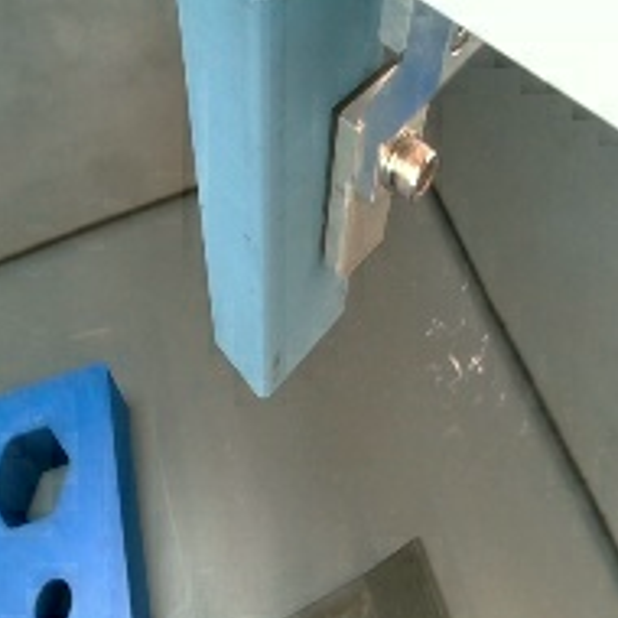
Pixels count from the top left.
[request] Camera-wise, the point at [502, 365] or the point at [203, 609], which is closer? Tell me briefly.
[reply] The nearer one is the point at [203, 609].
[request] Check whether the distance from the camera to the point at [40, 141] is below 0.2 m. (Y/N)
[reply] N
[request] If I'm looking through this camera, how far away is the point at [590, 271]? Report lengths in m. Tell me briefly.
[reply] Maybe 0.34 m.
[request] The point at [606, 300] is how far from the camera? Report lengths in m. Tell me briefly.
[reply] 0.33 m from the camera.
